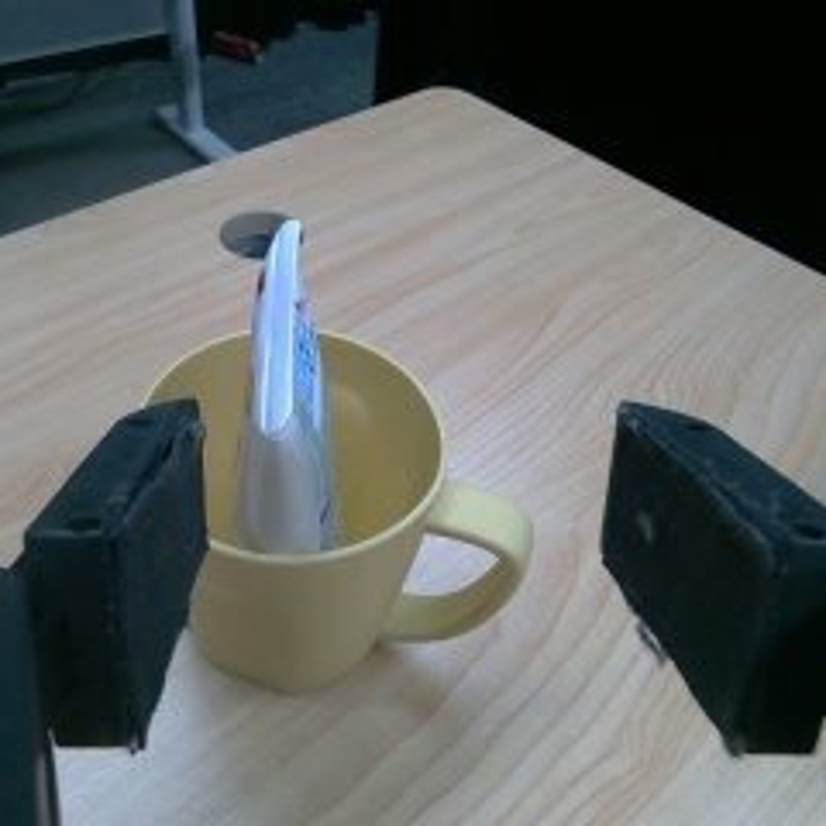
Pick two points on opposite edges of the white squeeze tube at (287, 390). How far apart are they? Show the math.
Real size ≈ 8.0 cm
Edge pixels: (287, 221), (287, 552)
Apparent size = 552 − 221 = 331 px
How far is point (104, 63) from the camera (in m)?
1.972
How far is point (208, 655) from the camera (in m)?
0.261
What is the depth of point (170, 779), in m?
0.238
